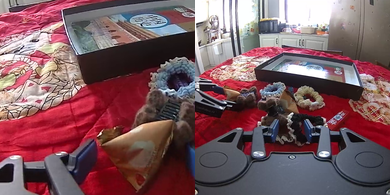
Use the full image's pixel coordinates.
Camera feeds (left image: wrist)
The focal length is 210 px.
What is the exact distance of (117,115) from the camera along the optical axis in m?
0.206

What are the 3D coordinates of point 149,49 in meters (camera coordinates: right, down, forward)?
(0.061, -0.058, 0.242)

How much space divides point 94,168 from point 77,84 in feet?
0.396

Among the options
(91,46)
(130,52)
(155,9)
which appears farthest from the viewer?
(155,9)

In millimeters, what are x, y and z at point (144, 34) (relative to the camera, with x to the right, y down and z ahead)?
(75, -103, 329)

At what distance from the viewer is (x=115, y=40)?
325 mm

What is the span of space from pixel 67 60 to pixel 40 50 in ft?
0.233

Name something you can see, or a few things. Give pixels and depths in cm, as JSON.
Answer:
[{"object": "brown fuzzy hair clip", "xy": [166, 112], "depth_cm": 16.5}, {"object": "black shallow box", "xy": [166, 54], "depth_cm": 25.3}, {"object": "red quilted cloth", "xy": [16, 111], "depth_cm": 23.0}, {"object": "brown triangular paper packet", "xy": [141, 154], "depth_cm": 13.5}, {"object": "blue crocheted scrunchie", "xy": [179, 80], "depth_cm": 22.1}]

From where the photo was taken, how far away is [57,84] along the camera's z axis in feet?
0.848

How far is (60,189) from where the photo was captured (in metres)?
0.073

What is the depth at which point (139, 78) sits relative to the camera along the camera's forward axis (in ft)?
0.812

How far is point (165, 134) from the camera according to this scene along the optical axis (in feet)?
0.469

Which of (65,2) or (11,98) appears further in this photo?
(65,2)

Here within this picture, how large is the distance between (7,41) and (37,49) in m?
0.110

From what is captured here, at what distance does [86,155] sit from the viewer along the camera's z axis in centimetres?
12.6

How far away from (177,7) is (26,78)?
14.08 inches

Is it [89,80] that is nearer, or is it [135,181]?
[135,181]

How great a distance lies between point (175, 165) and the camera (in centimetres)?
15.1
